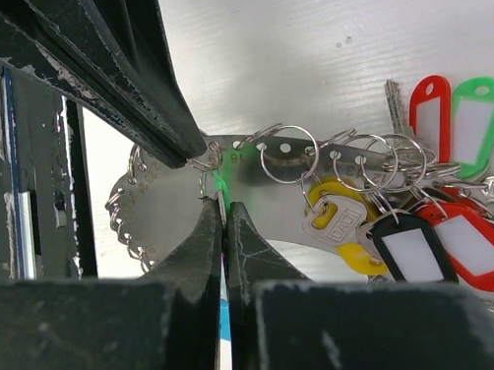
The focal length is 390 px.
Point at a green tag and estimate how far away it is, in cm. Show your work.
Location: (480, 99)
Edges: (480, 78), (480, 173)
Size in pixels = 173 - 78 = 95 px
True size ≈ 4.3 cm
Depth = focal length × true size / size in pixels = 390 × 4.3 / 95 = 17.7 cm
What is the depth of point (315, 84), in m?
0.205
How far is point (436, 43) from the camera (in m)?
0.181
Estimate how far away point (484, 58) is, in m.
0.172
